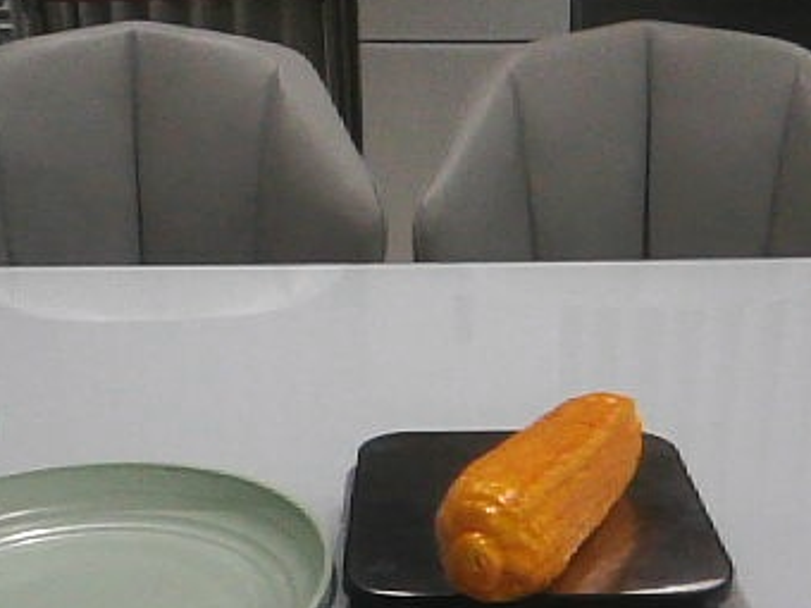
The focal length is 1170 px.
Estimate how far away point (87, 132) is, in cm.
119.7
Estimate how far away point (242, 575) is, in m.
0.472
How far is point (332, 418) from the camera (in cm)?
65.8
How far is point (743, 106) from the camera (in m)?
1.196
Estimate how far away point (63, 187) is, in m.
1.184
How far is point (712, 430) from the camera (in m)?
0.629
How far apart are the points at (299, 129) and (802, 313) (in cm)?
57.0
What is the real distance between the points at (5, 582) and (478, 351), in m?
0.376
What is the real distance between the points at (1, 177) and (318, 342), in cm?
56.4
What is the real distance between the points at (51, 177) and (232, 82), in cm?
20.7
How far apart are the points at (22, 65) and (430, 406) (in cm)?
77.3
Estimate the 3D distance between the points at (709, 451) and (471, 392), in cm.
15.6
